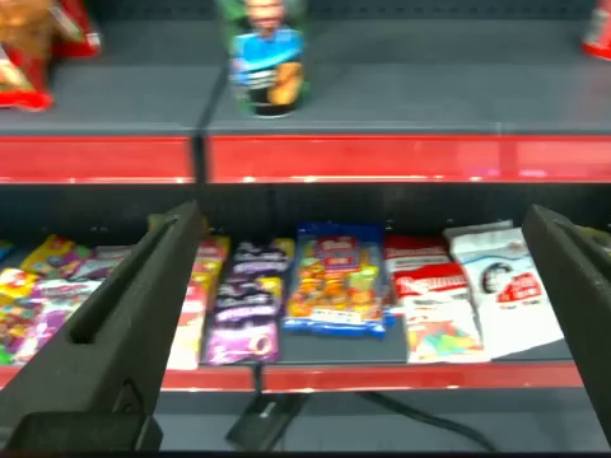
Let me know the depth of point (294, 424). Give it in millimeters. about 955 mm
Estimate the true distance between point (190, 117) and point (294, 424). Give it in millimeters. about 799 mm
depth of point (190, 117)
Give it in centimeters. about 37.9 cm
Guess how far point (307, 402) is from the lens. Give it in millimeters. about 984 mm
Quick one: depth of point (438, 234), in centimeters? about 81.8 cm
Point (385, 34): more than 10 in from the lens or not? yes
